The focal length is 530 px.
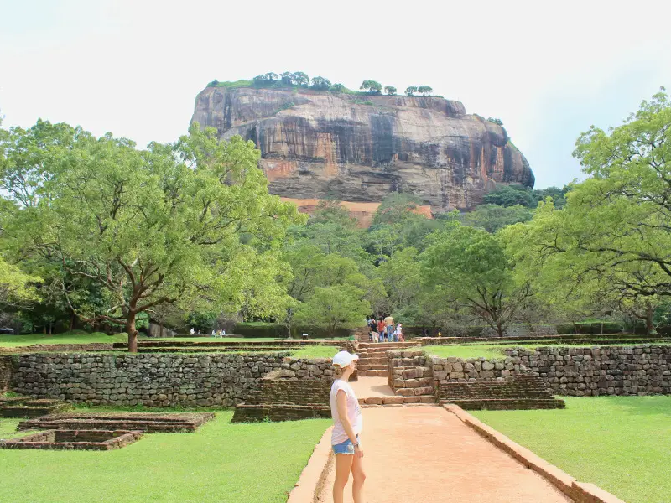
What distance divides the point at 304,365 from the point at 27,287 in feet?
50.7

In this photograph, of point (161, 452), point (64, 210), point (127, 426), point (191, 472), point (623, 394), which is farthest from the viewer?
point (64, 210)

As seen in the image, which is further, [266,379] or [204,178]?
[204,178]

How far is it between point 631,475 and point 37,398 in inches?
588

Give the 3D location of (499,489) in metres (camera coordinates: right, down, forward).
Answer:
(1.70, 2.47, 5.53)

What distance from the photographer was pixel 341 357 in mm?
4456

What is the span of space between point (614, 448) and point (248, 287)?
41.9 feet

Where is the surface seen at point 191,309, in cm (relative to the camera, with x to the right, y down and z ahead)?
(-501, 203, 1826)

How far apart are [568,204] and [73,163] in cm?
1659

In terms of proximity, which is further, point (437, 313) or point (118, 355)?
point (437, 313)

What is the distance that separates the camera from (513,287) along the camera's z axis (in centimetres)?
2720

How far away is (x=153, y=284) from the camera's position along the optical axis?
17204 mm

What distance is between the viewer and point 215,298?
17051mm

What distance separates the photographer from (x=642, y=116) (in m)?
17.3

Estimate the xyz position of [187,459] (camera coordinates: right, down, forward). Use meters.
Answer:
(-2.16, 3.04, 7.64)

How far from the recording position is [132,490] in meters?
5.70

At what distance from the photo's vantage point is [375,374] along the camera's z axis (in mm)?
16441

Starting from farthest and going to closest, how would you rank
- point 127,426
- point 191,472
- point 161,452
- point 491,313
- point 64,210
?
1. point 491,313
2. point 64,210
3. point 127,426
4. point 161,452
5. point 191,472

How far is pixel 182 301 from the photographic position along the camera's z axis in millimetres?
17196

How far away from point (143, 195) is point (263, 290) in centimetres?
508

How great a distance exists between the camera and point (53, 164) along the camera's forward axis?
1756 centimetres

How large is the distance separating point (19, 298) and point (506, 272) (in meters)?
22.4

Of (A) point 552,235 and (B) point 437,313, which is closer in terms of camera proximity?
(A) point 552,235
